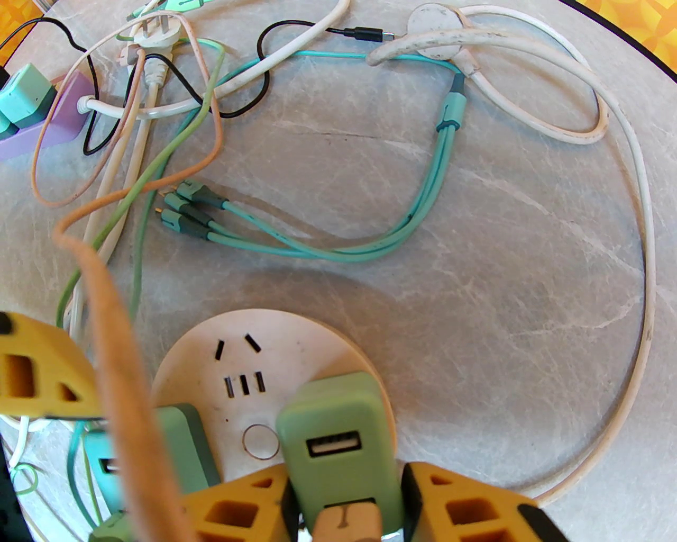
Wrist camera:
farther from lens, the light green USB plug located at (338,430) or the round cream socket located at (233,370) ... round cream socket
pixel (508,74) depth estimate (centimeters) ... 16.3
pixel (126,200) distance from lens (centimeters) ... 16.0
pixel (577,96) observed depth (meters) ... 0.160
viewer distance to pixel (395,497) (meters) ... 0.074
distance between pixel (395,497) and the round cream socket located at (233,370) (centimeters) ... 7.4
